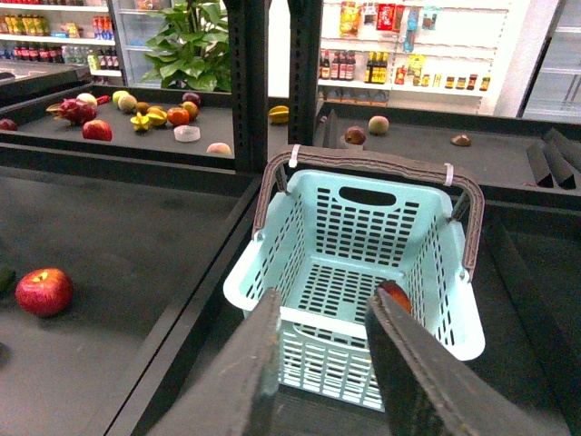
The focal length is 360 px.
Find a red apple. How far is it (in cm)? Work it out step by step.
Pixel: (45, 290)
Opposite edges: (44, 269), (44, 316)
Apparent size = 316 - 269 = 47 px
True size ~ 7.8 cm
Distance from the camera = focal length * true size / apparent size = 360 * 7.8 / 47 = 59.7 cm
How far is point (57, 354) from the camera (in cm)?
54.1
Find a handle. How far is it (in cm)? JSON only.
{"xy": [368, 161], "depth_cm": 46.5}
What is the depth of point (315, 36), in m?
0.796
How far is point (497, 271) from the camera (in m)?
0.739
